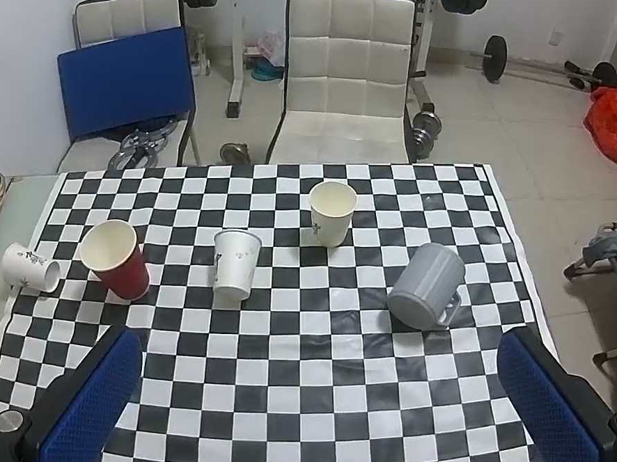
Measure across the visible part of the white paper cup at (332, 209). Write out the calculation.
Actual size: about 10.5 cm
Edge pixels: (332, 181), (332, 246)
Size in pixels = 246 - 181 = 65 px
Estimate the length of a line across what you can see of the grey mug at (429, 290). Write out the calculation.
Actual size: about 12.4 cm
Edge pixels: (409, 325), (453, 251)
Size in pixels = sqrt((453 - 409)^2 + (325 - 251)^2) = 86 px
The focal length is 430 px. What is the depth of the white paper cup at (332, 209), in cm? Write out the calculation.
Depth = focal length * actual size / size in pixels = 430 * 10.5 / 65 = 69.5 cm
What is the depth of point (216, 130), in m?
2.034
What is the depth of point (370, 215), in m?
0.754
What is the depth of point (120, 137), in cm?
134.7
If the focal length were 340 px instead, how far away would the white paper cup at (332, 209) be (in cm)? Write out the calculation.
Depth = focal length * actual size / size in pixels = 340 * 10.5 / 65 = 54.9 cm
